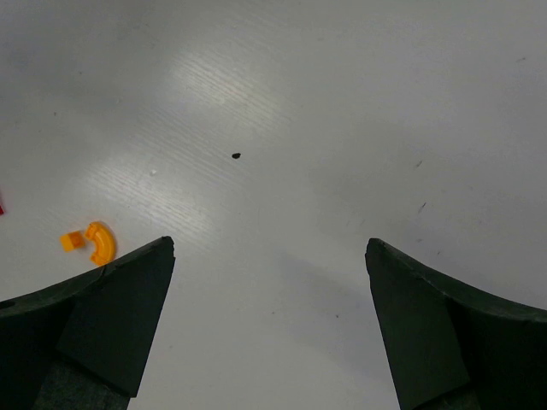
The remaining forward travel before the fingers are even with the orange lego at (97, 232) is 96 millimetres.
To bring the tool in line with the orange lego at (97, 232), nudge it left.
